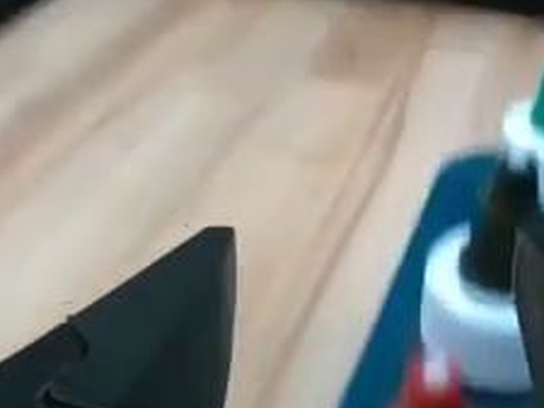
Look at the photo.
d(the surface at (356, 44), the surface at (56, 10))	7 inches
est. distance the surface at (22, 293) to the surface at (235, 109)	5 inches
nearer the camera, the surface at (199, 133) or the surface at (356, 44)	the surface at (199, 133)
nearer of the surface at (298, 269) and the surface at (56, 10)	the surface at (298, 269)
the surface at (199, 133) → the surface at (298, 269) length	4 inches
